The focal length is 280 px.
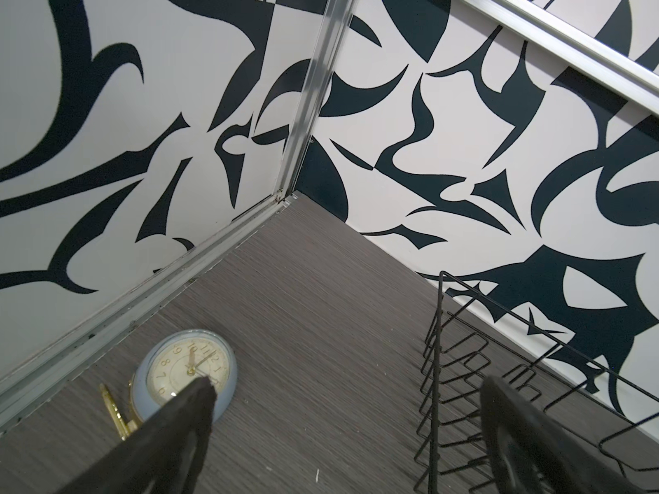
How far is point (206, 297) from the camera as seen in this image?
0.372 meters

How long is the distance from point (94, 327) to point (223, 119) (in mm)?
288

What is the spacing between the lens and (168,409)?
0.078m

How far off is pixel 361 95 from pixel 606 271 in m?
0.518

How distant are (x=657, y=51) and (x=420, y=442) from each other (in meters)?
0.545

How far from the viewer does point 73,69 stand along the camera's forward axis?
0.670ft

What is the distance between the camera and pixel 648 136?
13.90 inches

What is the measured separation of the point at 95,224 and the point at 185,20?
0.205 m

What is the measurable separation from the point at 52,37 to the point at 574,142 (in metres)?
0.589

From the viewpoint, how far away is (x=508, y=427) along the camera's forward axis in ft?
0.251

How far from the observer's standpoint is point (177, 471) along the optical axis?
0.078m

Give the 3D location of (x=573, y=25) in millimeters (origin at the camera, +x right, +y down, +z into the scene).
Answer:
(319, -270, 331)

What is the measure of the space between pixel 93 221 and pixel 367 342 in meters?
0.360

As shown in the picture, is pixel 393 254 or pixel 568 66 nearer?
pixel 568 66

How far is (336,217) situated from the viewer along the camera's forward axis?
0.587 m

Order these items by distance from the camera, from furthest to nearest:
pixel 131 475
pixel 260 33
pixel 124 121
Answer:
pixel 260 33 → pixel 124 121 → pixel 131 475

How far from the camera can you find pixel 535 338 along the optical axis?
567 mm

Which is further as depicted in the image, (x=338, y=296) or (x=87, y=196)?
(x=338, y=296)

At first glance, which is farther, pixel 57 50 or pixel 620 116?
pixel 620 116

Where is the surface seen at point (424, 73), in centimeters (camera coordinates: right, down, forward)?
(15.4, -26.4, 42.9)

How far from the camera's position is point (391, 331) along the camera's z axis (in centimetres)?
44.9

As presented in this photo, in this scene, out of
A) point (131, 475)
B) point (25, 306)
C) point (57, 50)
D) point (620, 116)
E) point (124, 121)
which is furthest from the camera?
point (620, 116)

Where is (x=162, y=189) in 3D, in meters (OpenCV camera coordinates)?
(-0.201, -0.066, 0.344)
